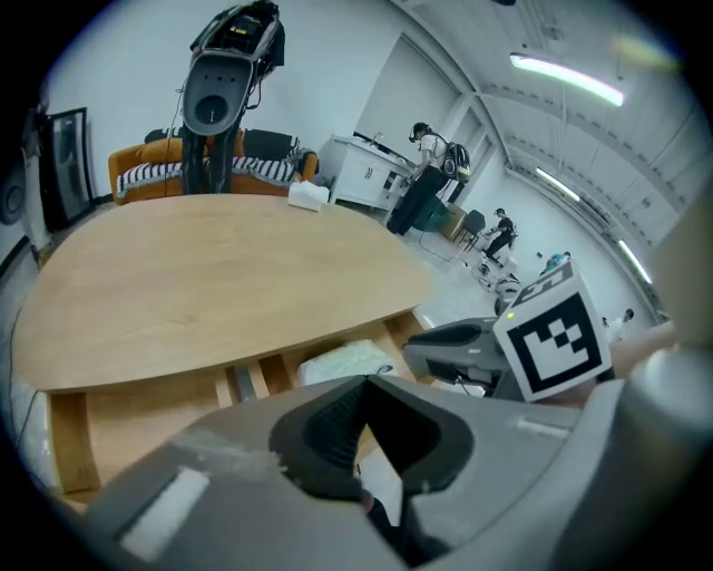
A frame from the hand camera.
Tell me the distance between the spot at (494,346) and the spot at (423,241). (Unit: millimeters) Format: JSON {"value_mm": 2623}
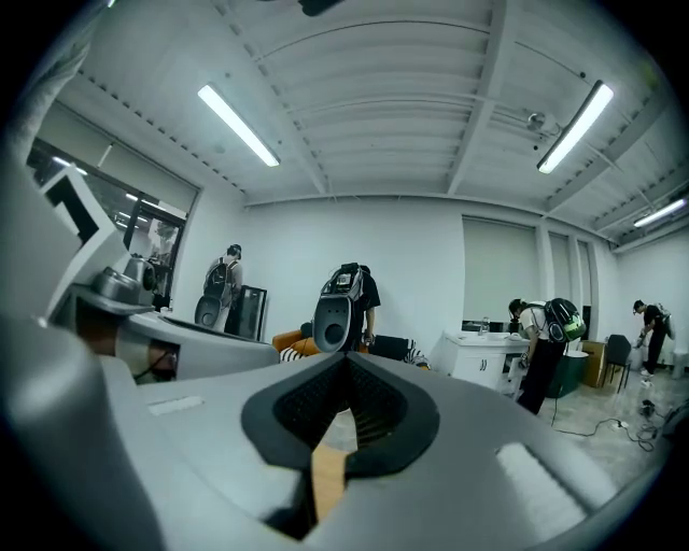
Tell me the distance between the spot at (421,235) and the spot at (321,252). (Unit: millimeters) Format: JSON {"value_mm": 1575}
